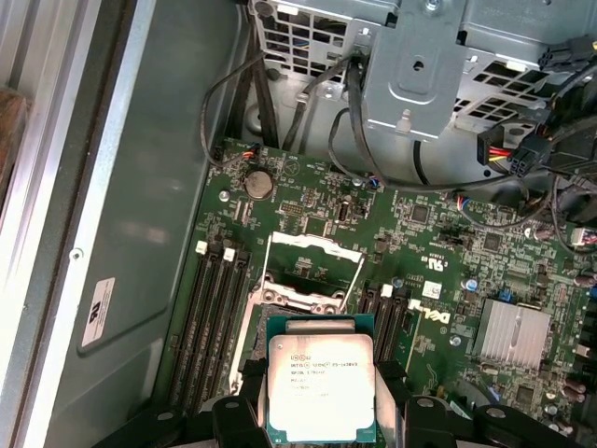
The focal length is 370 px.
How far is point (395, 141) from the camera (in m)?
0.288
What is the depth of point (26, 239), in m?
0.301
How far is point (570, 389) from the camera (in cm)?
27.3
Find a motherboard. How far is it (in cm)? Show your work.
Location: (479, 308)
Edges: (184, 269), (583, 365)
Span in pixels = √((583 − 184)² + (365 − 269)²) = 410 px
True span ≈ 31.0 cm
Depth = focal length × true span / span in pixels = 370 × 31.0 / 410 = 28.0 cm
